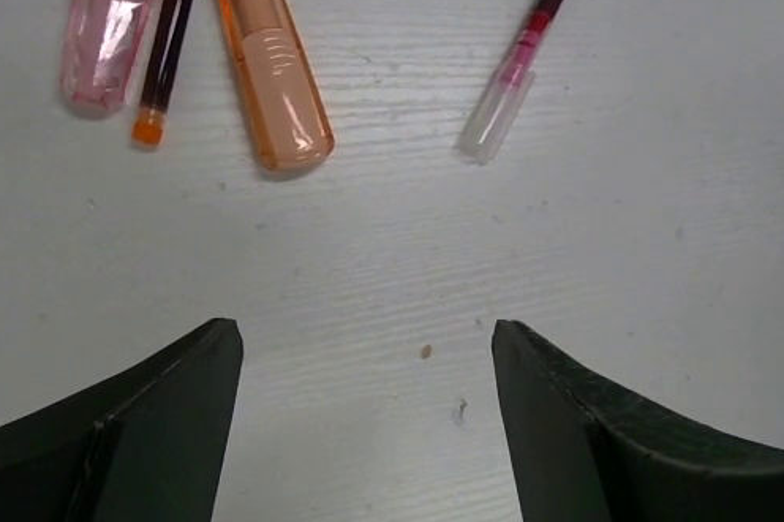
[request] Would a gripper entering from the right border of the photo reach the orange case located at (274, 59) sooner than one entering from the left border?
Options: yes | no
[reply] no
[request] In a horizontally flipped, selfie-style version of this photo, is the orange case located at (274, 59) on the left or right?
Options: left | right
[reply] right
